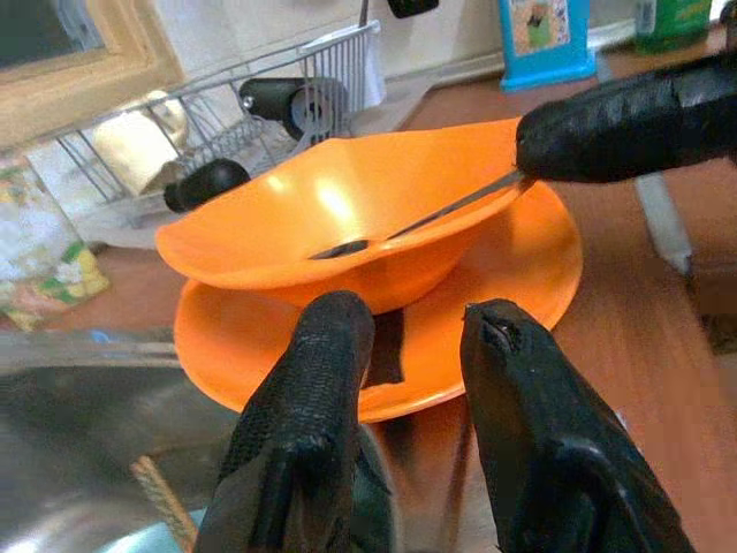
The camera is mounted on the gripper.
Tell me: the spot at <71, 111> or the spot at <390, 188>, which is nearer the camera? spot at <390, 188>
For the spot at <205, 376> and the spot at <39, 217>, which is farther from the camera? spot at <39, 217>
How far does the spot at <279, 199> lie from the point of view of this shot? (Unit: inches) 12.0
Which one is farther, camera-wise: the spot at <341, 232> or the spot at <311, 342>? spot at <341, 232>
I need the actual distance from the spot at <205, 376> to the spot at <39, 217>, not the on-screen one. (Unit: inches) 10.0
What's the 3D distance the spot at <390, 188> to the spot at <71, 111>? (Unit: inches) 17.8
